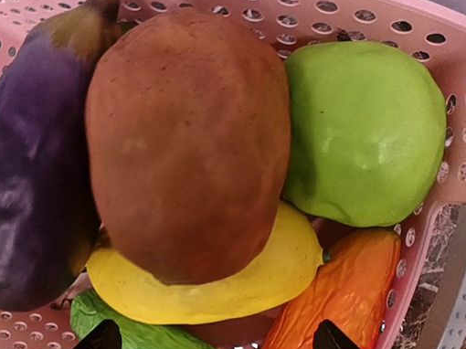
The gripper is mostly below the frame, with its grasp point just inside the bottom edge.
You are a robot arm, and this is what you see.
Ignoring sideways offset, the green apple at pixel (x=366, y=134) is ahead of the fingertips along the gripper's pointing direction by 2.9cm.
From the fingertips, the distance to the purple eggplant at pixel (x=20, y=161) comes to 8.7cm.
The left/right gap between the gripper fingers and the green apple at pixel (x=366, y=134) measures 4.9cm right.
